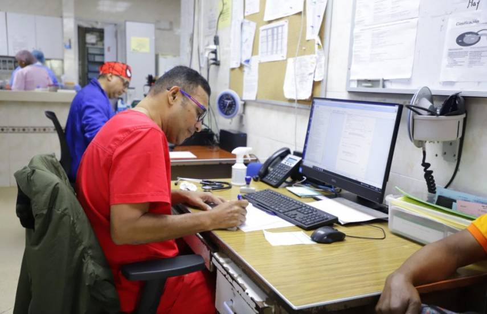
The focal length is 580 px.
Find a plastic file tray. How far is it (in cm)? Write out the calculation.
Location: (421, 221)
Endpoints: (389, 213), (465, 227)
Size in the image = √((465 - 389)² + (227 - 213)²) = 77 px
Physical size ≈ 22.2 cm
Distance = focal length · physical size / size in the image = 580 · 22.2 / 77 = 167.2 cm
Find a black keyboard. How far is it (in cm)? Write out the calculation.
Location: (290, 209)
Endpoints: (246, 194), (331, 224)
Size in the image = √((331 - 246)² + (224 - 194)²) = 90 px
Physical size ≈ 29.2 cm
Distance = focal length · physical size / size in the image = 580 · 29.2 / 90 = 188.2 cm
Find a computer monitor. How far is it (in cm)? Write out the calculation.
Location: (351, 145)
Endpoints: (342, 100), (367, 205)
Size in the image = √((367 - 342)² + (205 - 100)²) = 108 px
Physical size ≈ 36.0 cm
Distance = focal length · physical size / size in the image = 580 · 36.0 / 108 = 193.3 cm
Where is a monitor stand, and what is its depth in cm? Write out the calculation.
Location: (359, 201)
Endpoints: (327, 195), (388, 210)
Size in the image = √((388 - 327)² + (210 - 195)²) = 63 px
Physical size ≈ 22.1 cm
Distance = focal length · physical size / size in the image = 580 · 22.1 / 63 = 203.5 cm
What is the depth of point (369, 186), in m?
1.847
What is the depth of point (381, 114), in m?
1.829
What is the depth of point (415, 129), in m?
1.761
